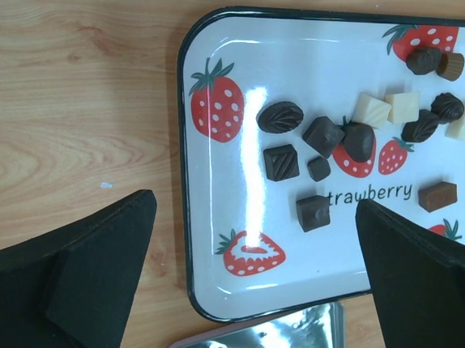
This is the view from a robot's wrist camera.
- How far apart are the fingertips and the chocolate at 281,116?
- 14.0 cm
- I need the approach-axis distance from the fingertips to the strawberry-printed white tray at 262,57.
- 15.2 cm
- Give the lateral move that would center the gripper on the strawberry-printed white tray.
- right: 0.3 cm
